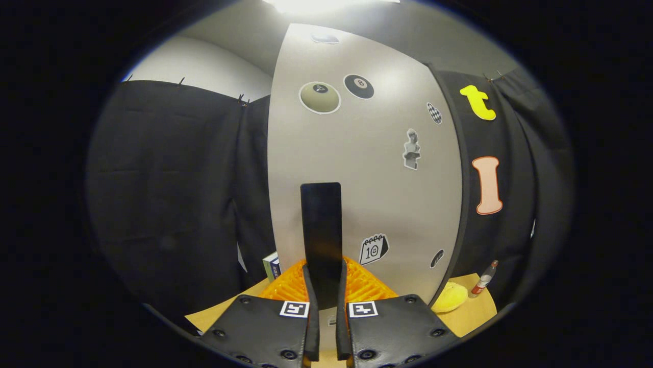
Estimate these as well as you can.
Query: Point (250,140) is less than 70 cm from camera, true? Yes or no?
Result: no
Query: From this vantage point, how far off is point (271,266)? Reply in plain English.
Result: Point (271,266) sits about 53.7 cm away.
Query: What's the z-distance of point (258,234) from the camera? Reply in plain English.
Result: About 87.1 cm from the camera.
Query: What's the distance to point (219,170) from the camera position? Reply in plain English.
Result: I'd estimate 84.5 cm.
